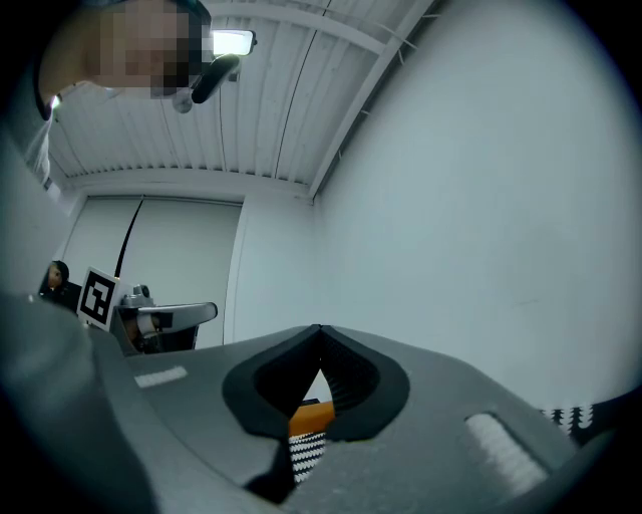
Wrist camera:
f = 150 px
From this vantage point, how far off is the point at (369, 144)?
107.5 cm
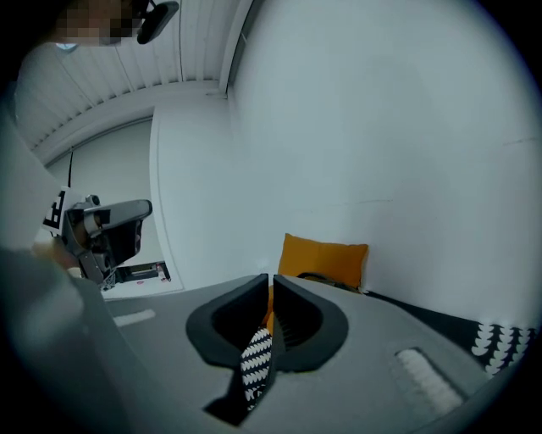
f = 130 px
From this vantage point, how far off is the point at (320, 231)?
49.6 cm
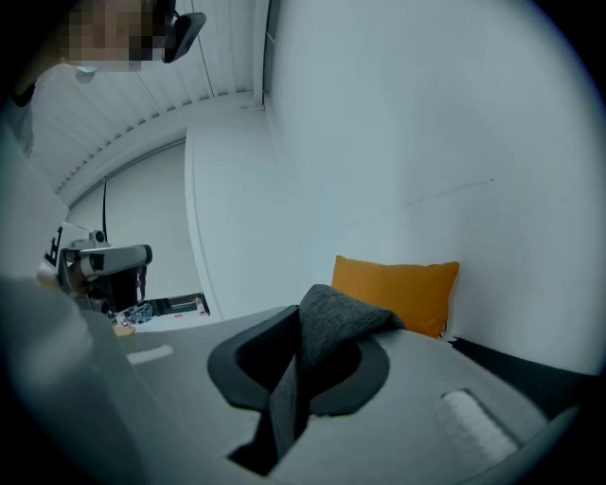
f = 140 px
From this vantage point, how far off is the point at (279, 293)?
130.1 cm
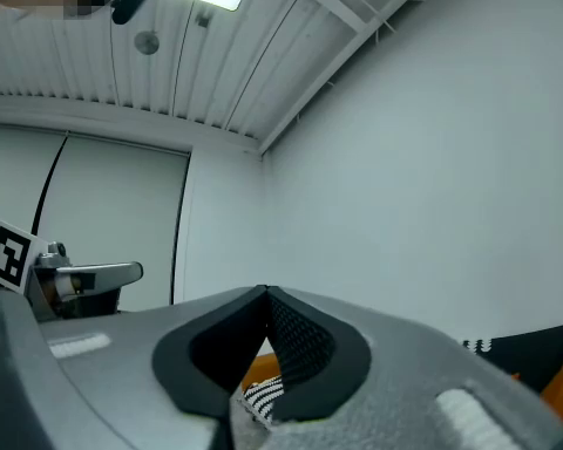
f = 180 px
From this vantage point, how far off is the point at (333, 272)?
129.9 cm
